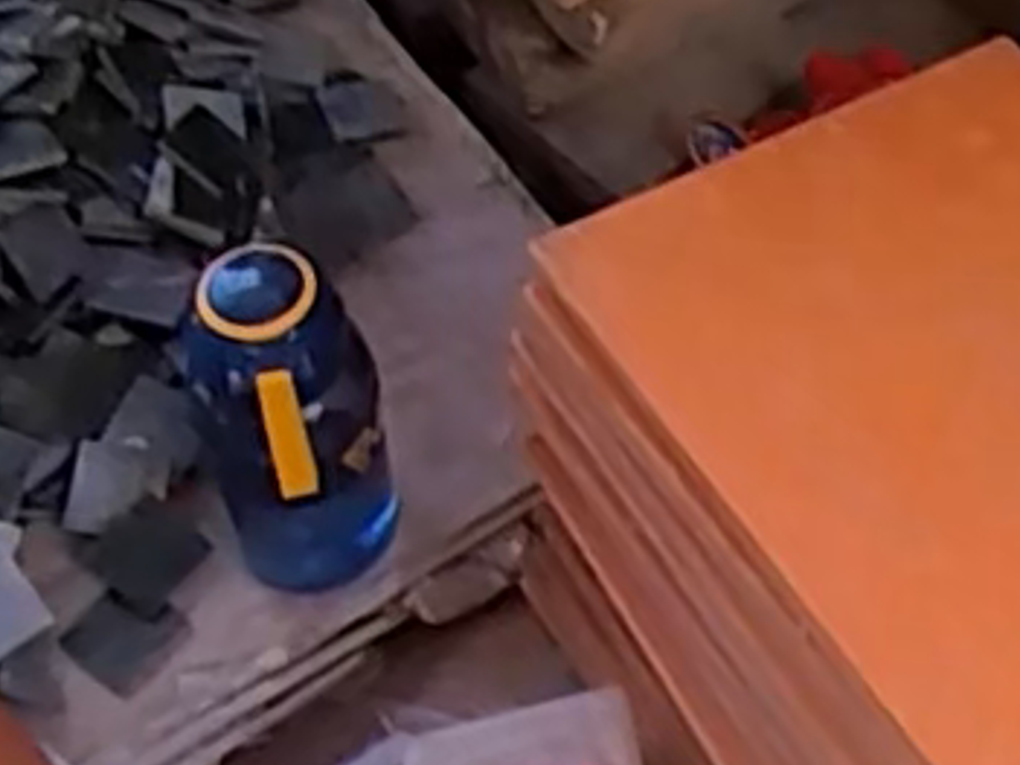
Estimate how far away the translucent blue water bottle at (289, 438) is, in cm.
86.2
